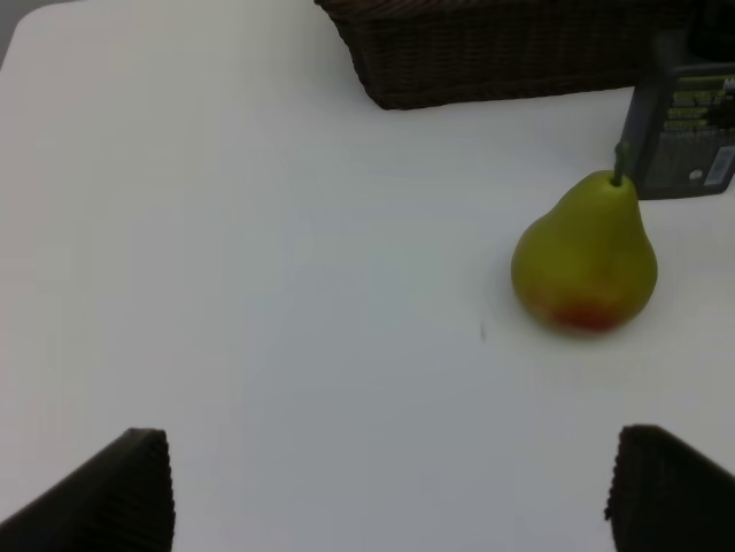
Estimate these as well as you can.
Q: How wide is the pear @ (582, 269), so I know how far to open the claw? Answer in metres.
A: ~0.071 m
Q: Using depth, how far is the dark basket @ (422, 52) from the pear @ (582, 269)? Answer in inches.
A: ~7.8 in
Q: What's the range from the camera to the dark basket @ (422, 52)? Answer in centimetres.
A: ~45.3 cm
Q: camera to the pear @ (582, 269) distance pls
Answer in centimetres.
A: ~33.0 cm
